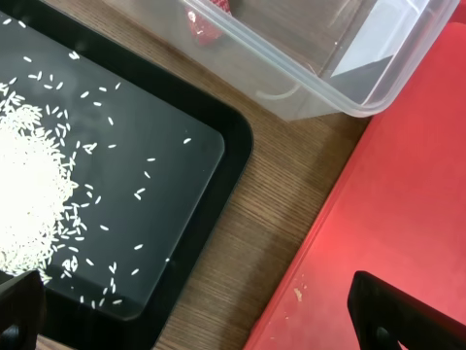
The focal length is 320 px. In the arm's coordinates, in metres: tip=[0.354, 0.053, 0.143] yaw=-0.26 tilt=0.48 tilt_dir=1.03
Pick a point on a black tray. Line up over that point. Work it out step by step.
Black tray: at (124, 327)
Spot straight below the gripper: (169, 220)
Gap right in the image: about -0.033 m
Gap up in the image: about -0.079 m
Image right, in the arm's axes = (cos(yaw), sin(yaw)) = (cos(-0.26), sin(-0.26)) = (0.966, -0.257)
Image up, in the arm's axes = (-sin(yaw), cos(yaw)) = (0.257, 0.966)
Move = gap right * image right + gap up * image up = -0.033 * (0.966, -0.257) + (-0.079) * (0.257, 0.966) = (-0.052, -0.068) m
Target = tip + move = (0.354, 0.053) + (-0.052, -0.068) = (0.302, -0.015) m
Distance to move = sqrt((-0.052)^2 + (-0.068)^2) = 0.086 m
Lined up before moving (within 0.02 m)? 0.086 >= 0.02, so no
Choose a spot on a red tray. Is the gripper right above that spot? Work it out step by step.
Red tray: at (411, 225)
Spot straight below the gripper: (169, 220)
Gap right in the image: about 0.215 m
Gap up in the image: about -0.006 m
Image right, in the arm's axes = (cos(yaw), sin(yaw)) = (cos(-0.26), sin(-0.26)) = (0.966, -0.257)
Image up, in the arm's axes = (-sin(yaw), cos(yaw)) = (0.257, 0.966)
Move = gap right * image right + gap up * image up = 0.215 * (0.966, -0.257) + (-0.006) * (0.257, 0.966) = (0.206, -0.061) m
Target = tip + move = (0.354, 0.053) + (0.206, -0.061) = (0.560, -0.008) m
Distance to move = sqrt(0.206^2 + (-0.061)^2) = 0.215 m
Lined up (within 0.02 m)? 0.215 >= 0.02, so no
